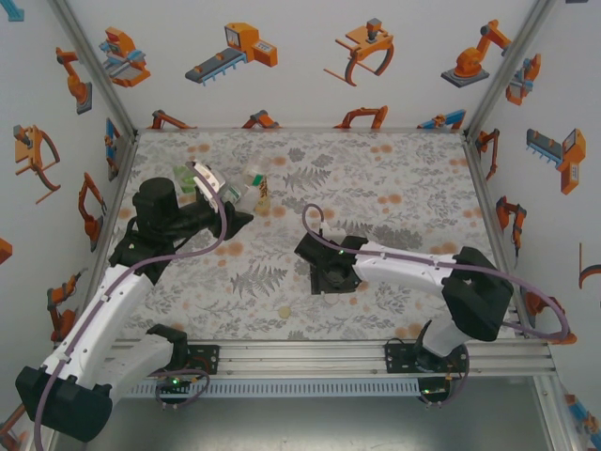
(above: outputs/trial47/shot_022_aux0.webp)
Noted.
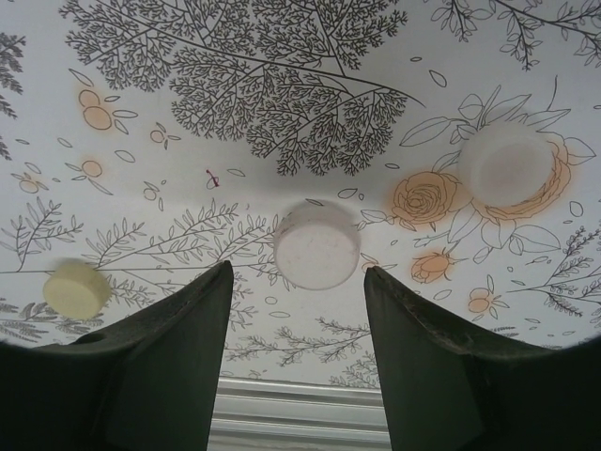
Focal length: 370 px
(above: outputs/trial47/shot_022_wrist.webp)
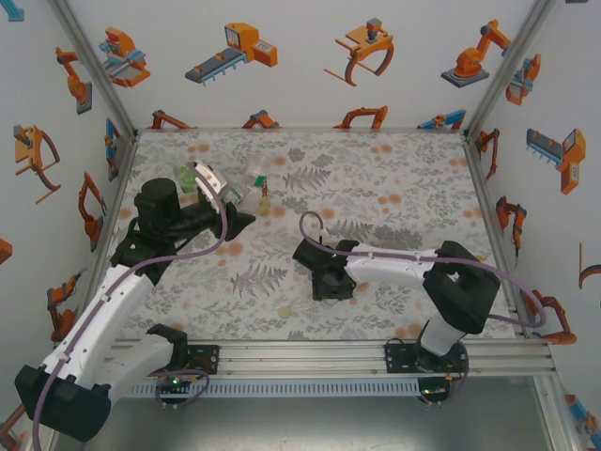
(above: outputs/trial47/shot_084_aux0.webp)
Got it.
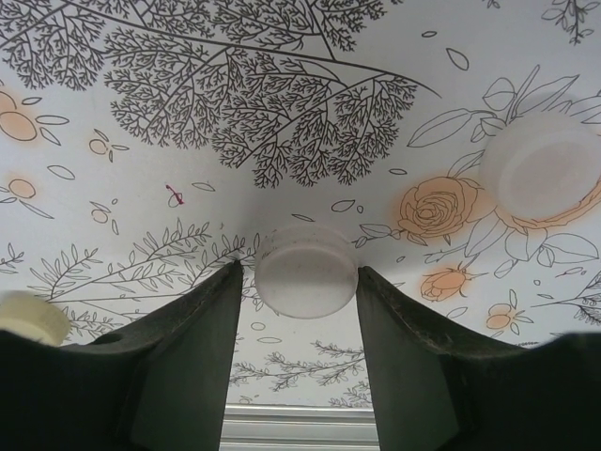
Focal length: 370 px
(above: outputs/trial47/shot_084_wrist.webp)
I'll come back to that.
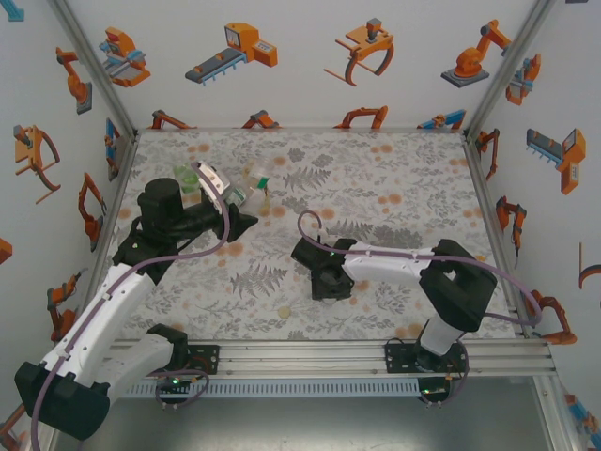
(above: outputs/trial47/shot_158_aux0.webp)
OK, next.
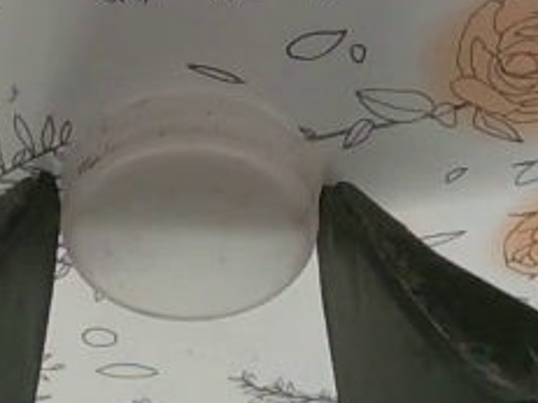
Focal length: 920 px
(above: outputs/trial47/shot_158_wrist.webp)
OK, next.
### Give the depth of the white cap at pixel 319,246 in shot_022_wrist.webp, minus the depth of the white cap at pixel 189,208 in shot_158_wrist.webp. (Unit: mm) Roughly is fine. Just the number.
29

